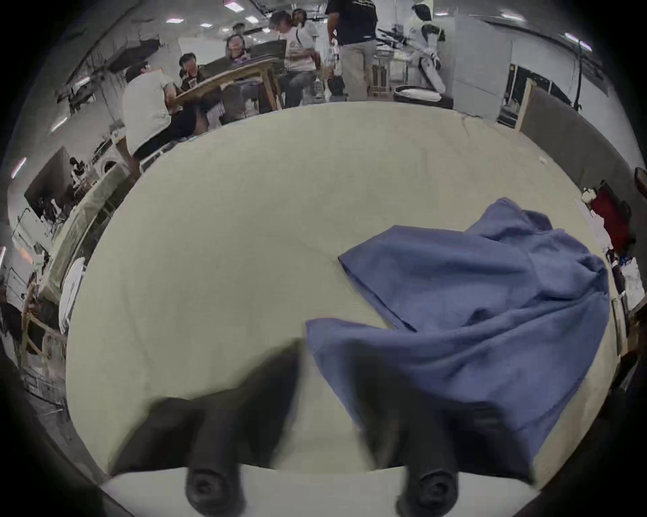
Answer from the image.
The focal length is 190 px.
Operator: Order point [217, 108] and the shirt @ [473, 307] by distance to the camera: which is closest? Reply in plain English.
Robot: Pretty sure it's the shirt @ [473, 307].
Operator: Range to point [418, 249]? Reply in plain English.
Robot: It's about 6.2 inches away.
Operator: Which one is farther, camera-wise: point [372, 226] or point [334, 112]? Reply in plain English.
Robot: Point [334, 112] is the farther one.
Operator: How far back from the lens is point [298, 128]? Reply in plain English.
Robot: Approximately 17.5 inches.
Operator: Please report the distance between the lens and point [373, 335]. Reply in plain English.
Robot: 5.2 inches from the camera.
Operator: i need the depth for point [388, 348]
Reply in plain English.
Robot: I'd estimate 5.0 inches.
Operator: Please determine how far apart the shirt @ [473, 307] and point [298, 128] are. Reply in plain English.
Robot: Roughly 21.5 inches.
